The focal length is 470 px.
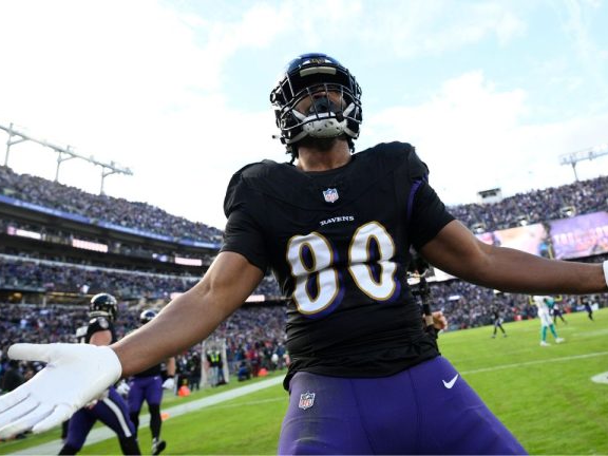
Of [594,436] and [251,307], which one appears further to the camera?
[251,307]

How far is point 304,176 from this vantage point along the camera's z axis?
7.41 feet

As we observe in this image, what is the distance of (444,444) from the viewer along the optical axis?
5.80 ft

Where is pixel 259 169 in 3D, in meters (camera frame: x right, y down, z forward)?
(-0.22, -0.29, 2.34)

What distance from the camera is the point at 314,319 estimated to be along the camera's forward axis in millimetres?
1992

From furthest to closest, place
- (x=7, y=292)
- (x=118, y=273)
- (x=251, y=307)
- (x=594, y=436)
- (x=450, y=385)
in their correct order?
1. (x=251, y=307)
2. (x=118, y=273)
3. (x=7, y=292)
4. (x=594, y=436)
5. (x=450, y=385)

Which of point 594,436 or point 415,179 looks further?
point 594,436

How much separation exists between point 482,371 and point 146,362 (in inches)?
440

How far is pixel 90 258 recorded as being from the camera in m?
48.4

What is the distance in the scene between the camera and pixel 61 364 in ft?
5.42

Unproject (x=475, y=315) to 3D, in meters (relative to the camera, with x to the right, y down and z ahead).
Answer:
(16.40, 8.32, 43.81)

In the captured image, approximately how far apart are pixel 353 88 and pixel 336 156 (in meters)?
0.40

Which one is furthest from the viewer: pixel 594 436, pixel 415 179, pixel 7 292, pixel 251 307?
pixel 251 307

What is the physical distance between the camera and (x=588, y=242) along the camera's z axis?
48148 millimetres

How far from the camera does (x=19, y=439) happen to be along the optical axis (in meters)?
13.5

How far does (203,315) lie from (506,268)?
57.5 inches

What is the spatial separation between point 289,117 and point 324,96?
208mm

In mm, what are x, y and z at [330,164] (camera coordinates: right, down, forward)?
(140, -327, 2403)

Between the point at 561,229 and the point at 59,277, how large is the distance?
162 feet

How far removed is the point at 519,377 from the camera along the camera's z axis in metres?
9.21

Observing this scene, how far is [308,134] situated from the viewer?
2.36 meters

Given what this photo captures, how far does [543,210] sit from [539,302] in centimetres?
4739

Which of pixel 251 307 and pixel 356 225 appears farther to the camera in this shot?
pixel 251 307
